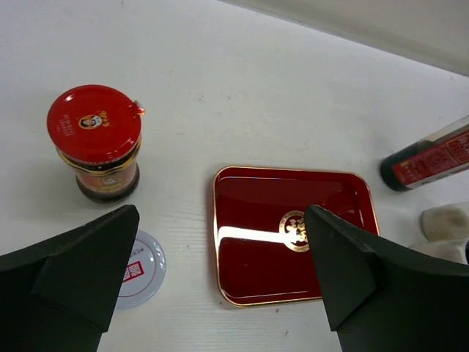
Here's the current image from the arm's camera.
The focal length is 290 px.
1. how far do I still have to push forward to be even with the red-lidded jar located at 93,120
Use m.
0.085 m
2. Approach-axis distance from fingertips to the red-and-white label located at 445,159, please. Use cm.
17.4 cm
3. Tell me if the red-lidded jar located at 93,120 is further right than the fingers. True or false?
false
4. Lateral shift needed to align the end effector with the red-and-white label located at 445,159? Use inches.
right by 11.3 in
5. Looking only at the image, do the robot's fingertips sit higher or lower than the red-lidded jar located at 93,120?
lower
